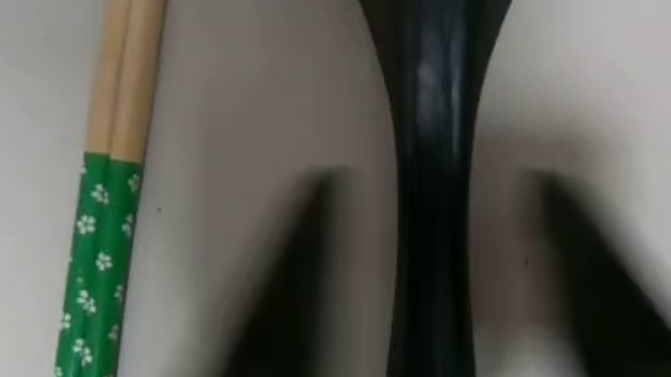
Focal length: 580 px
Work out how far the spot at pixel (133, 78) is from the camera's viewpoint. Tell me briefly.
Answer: 154 millimetres from the camera.
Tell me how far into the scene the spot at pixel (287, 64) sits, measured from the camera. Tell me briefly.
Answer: The camera is 157 millimetres from the spot at pixel (287, 64).
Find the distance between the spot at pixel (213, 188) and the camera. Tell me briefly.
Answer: I'd say 157 millimetres.
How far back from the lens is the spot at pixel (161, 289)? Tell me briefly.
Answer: Around 157 millimetres.
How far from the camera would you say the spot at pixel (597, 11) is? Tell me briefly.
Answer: It's 146 millimetres away.
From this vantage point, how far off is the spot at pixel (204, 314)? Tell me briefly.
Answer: Looks like 156 millimetres.
